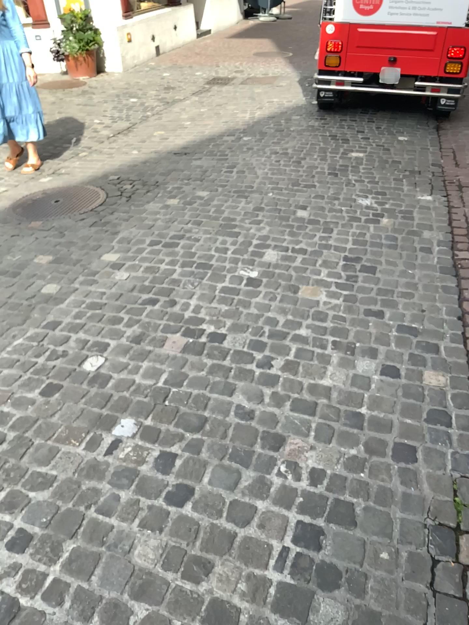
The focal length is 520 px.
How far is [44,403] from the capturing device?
211 cm

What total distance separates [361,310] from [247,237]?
101 centimetres

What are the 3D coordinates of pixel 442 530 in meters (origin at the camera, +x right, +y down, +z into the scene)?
(0.65, 0.69, 1.62)

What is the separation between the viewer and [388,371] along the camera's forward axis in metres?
2.25

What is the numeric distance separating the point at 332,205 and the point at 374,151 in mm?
1380

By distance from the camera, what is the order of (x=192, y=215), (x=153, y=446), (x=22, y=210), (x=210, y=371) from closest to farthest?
(x=153, y=446), (x=210, y=371), (x=192, y=215), (x=22, y=210)

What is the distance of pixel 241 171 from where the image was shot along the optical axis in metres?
4.38

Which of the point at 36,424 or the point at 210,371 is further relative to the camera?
the point at 210,371

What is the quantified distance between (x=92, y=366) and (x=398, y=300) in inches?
61.6

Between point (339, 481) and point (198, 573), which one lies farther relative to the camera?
point (339, 481)

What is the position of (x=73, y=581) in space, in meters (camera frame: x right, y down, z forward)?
(-0.46, 0.79, 1.50)

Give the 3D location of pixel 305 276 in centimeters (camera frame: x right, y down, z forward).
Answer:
(40, -17, 294)

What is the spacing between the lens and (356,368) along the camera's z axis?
89.3 inches

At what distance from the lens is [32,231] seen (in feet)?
11.8

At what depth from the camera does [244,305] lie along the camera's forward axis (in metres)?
2.69

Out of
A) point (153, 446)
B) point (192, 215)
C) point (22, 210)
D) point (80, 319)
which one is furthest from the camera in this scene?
point (22, 210)

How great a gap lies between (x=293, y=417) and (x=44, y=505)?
0.93 m

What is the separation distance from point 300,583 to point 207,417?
711mm

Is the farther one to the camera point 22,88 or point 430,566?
point 22,88

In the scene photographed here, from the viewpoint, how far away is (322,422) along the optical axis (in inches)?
79.0

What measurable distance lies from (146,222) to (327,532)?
2508 millimetres

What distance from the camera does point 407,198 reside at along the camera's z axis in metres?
3.90

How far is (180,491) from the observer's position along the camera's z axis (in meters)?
1.74
